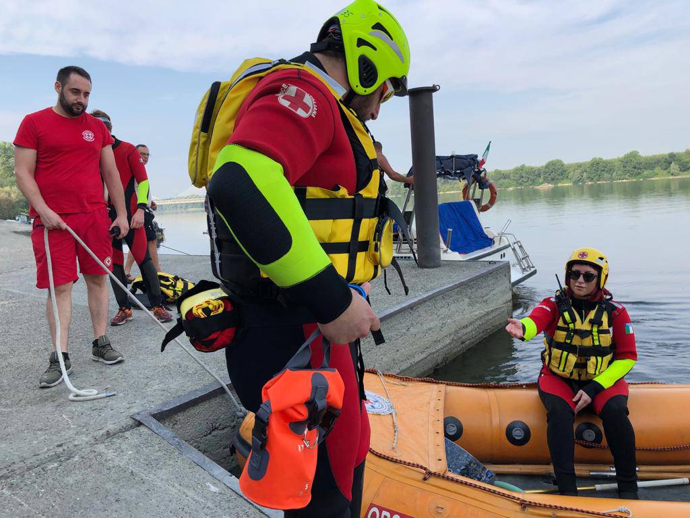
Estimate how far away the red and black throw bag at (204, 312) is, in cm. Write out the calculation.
Endpoints: (166, 333), (235, 333)
Physical size ≈ 18.8 cm
Apparent size = 235 − 166 = 69 px
Focal length ≈ 520 px
Depth = focal length × physical size ÷ apparent size = 520 × 18.8 ÷ 69 = 141.7 cm
